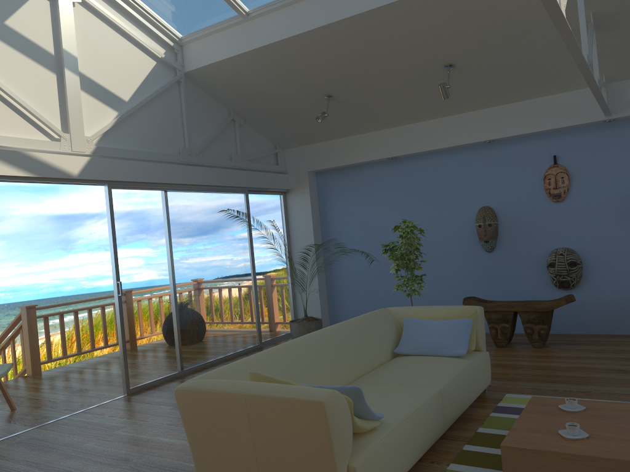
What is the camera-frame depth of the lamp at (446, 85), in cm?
541.2
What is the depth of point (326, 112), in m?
6.075
